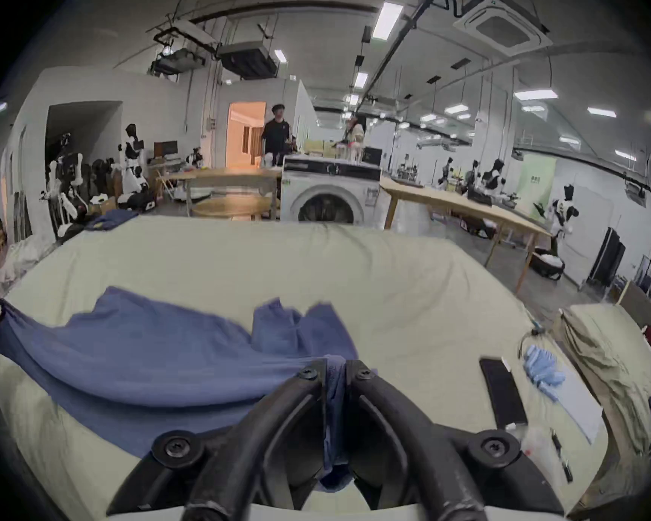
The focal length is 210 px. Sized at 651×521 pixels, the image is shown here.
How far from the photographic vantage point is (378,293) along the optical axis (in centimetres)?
49.2

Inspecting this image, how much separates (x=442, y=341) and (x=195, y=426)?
43.0cm

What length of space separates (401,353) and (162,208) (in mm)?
4077

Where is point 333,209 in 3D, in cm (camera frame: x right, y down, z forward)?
(4.9, -31.8, 131.6)

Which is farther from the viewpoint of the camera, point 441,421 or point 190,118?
point 190,118

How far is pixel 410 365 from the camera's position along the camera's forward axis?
1.032 ft

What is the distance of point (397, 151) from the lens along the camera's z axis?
6.856m

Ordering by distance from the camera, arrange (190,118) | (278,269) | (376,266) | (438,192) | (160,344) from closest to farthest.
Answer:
(160,344) → (278,269) → (376,266) → (438,192) → (190,118)

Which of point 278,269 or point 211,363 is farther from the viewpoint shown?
point 278,269

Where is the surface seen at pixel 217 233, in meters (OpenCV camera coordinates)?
(-0.409, -0.105, 0.743)

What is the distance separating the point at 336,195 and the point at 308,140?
6.406 meters

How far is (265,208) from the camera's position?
1591 millimetres

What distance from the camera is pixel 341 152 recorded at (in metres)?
1.584

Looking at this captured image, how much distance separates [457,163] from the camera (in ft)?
18.698

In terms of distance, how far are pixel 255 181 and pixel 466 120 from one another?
28.033 ft

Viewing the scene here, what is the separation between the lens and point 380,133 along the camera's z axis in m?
6.617

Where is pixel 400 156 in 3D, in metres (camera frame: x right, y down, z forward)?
(2.695, -3.818, 6.929)

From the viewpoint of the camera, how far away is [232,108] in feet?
16.242

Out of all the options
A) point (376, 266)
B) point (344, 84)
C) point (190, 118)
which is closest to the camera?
point (376, 266)

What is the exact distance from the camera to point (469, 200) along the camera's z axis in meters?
1.579

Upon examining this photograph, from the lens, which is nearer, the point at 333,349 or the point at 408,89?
the point at 333,349

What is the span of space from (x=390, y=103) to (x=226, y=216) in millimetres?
8156

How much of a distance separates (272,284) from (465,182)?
216.22 inches
